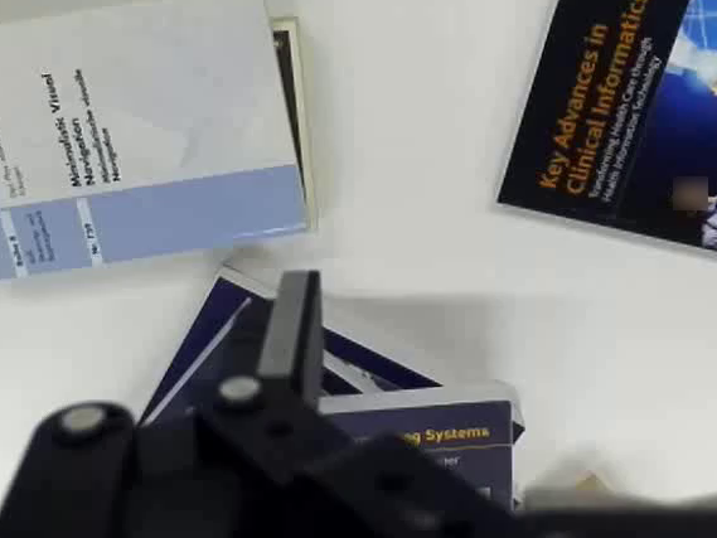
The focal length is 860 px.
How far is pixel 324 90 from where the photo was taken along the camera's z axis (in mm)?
512

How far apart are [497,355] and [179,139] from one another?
0.253 metres

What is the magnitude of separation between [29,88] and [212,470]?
421mm

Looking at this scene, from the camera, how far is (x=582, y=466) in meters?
0.617

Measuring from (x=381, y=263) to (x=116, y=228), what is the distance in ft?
0.540

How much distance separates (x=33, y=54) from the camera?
47.2 cm

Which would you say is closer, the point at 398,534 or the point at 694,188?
the point at 398,534

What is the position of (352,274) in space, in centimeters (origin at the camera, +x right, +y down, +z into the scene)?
(-0.4, 0.3, 55.9)

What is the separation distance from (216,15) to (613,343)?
13.09 inches

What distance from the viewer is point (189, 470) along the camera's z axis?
11.3cm

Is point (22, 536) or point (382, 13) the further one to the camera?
point (382, 13)

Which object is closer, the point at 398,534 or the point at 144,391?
the point at 398,534

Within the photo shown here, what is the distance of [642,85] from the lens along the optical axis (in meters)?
0.498

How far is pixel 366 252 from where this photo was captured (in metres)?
0.553

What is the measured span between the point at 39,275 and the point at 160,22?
6.79 inches

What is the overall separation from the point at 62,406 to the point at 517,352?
0.308 m

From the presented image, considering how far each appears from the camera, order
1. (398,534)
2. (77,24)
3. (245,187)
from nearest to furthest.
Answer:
(398,534) → (77,24) → (245,187)

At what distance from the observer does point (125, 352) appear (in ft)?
1.904

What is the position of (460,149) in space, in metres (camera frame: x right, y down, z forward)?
(0.063, -0.074, 0.526)

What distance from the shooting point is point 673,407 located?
59.9 centimetres

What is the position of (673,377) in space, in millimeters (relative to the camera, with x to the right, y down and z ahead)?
(215, 73, 590)

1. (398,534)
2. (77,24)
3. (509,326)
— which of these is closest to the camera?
(398,534)

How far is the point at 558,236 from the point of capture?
54.9cm
